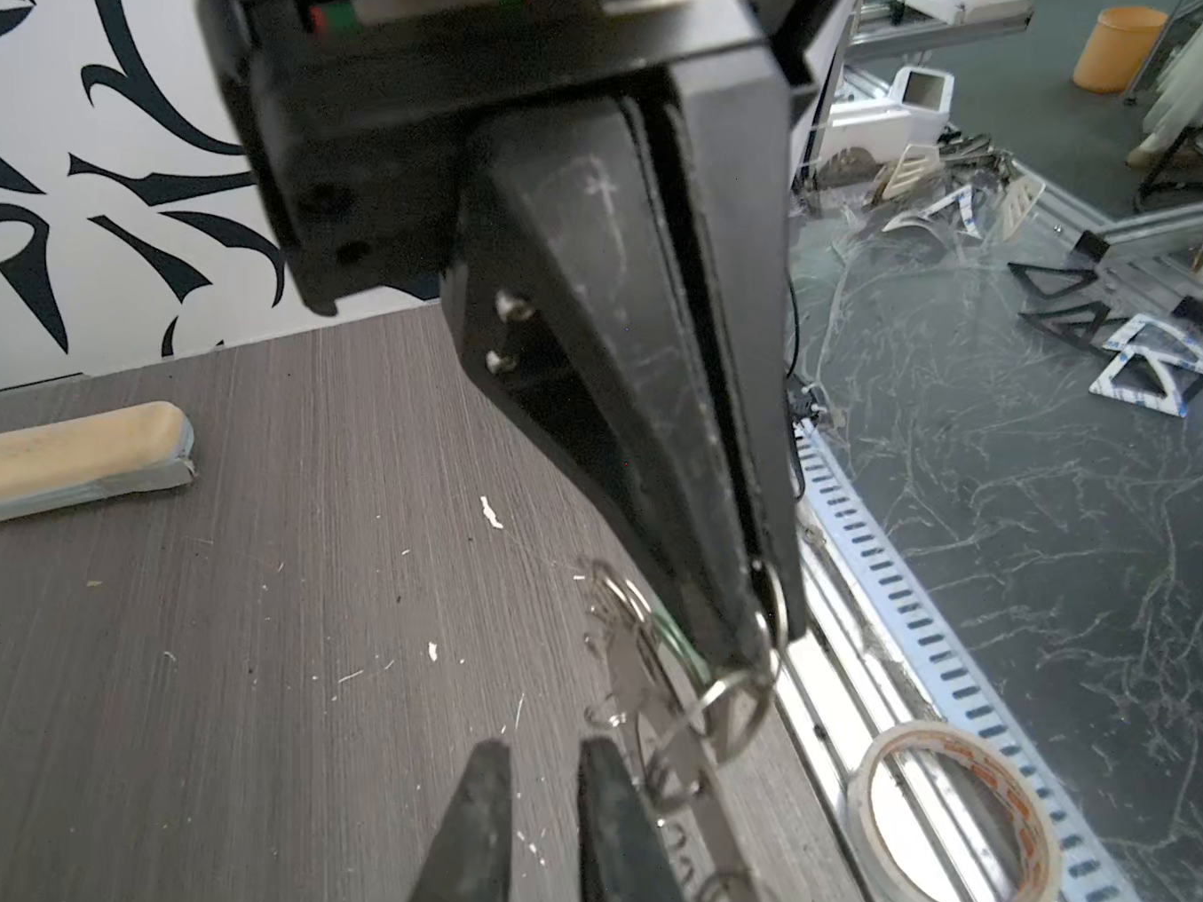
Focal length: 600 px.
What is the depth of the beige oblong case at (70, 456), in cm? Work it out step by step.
Real span ≈ 7.0 cm
Edge pixels: (64, 421), (80, 503)
Span in pixels = sqrt((80 - 64)^2 + (503 - 421)^2) = 84 px
Depth = focal length * real span / span in pixels = 600 * 7.0 / 84 = 50.0 cm
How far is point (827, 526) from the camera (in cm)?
45.2
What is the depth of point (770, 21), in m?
0.101
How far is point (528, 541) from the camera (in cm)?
46.2
